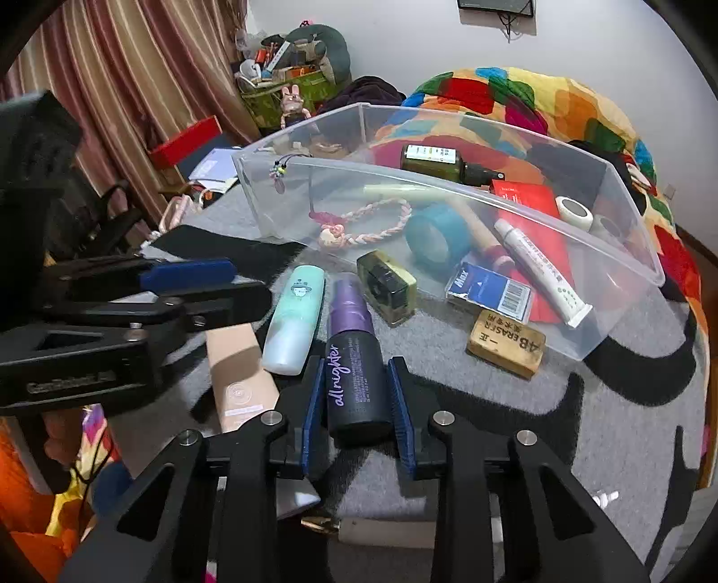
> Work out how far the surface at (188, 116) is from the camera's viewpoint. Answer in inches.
Roughly 47.9 inches.
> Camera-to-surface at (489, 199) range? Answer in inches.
Roughly 3.7 inches.
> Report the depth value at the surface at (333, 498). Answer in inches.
Roughly 3.7 inches.
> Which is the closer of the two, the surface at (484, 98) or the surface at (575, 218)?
The surface at (575, 218).
